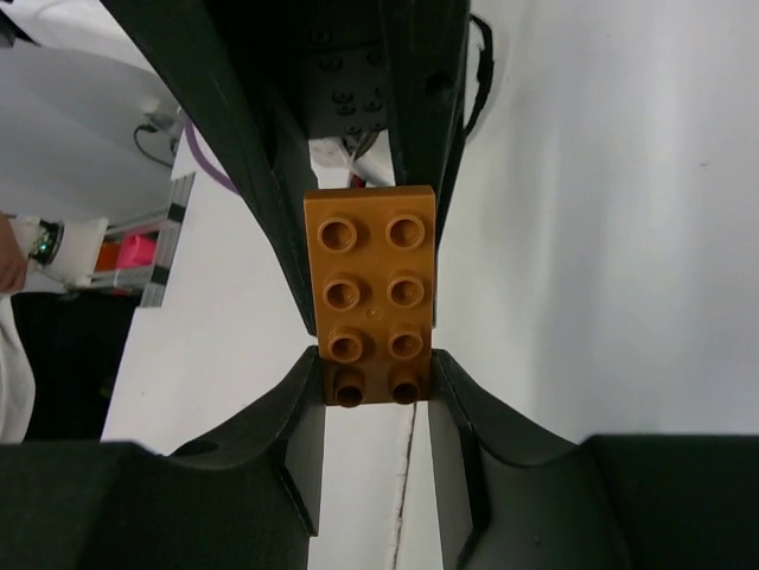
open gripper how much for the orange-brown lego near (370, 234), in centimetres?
3.1

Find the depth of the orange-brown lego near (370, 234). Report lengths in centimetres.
11.4

